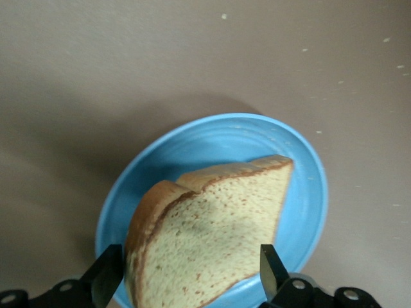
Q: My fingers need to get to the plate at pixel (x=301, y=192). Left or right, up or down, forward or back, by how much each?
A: Estimate: 97 millimeters to the right, 23 millimeters up and 69 millimeters forward.
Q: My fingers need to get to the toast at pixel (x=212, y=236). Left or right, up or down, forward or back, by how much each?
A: Estimate: 13 millimeters to the right, 8 millimeters up and 2 millimeters forward.
